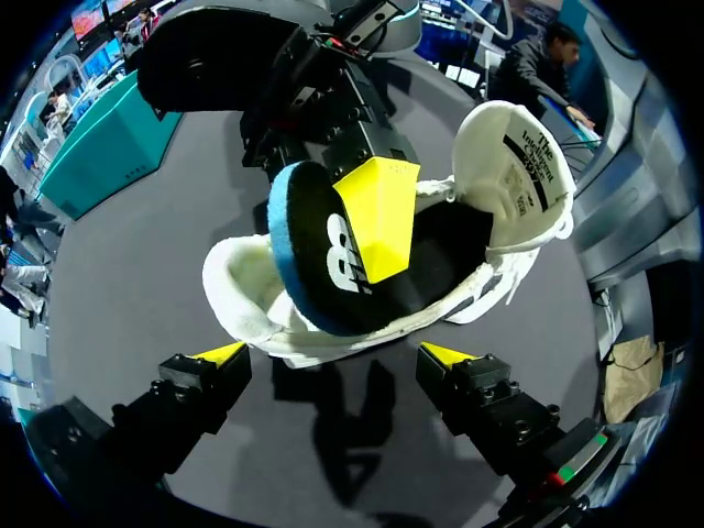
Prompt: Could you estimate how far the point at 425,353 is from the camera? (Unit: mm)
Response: 96 mm.

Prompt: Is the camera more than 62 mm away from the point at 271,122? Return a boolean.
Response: True

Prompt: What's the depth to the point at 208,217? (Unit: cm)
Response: 22.6 cm.

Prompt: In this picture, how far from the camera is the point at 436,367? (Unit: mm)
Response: 83 mm.

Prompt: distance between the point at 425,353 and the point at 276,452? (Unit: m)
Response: 0.162 m.

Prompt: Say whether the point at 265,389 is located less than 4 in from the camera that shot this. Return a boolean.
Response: False

